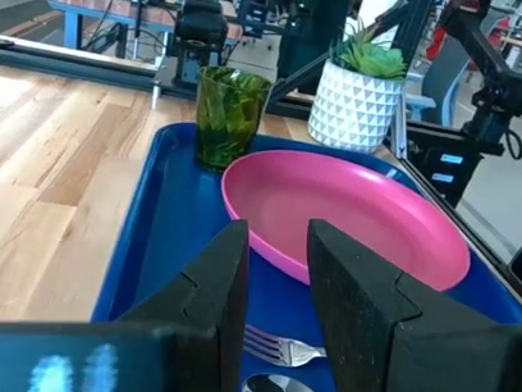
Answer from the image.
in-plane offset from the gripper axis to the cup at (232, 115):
2.6cm to the left, 5.4cm down
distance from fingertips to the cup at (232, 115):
38.7cm
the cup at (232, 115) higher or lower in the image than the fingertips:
higher
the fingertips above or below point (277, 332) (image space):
above
